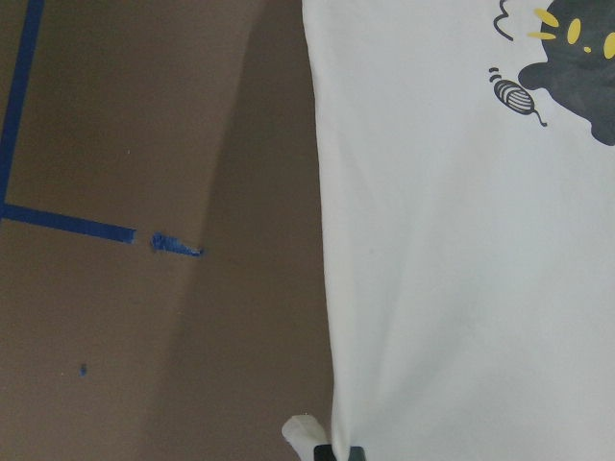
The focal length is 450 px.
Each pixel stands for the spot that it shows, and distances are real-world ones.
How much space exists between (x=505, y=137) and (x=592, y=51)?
96mm

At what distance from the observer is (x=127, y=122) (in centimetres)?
29.9

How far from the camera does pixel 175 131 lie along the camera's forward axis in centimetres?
30.2

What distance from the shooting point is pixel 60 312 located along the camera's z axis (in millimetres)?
300

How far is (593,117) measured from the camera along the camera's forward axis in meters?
0.309

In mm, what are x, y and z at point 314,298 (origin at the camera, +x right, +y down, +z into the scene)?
(5, 46, 315)

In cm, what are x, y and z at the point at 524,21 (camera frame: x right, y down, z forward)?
(14.8, -14.5, 30.6)

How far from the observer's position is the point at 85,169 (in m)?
0.298

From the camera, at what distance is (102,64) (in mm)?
296

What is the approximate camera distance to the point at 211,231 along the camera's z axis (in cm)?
30.7

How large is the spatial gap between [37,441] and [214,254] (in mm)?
176

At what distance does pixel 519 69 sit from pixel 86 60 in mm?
290

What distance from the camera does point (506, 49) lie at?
303 millimetres

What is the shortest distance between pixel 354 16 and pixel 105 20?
6.45 inches

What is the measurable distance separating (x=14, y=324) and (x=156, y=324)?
3.65 inches

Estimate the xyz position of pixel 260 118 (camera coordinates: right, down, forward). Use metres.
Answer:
(-0.032, -0.078, 0.306)

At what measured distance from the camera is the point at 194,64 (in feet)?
0.988

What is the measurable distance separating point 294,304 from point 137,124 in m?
0.162
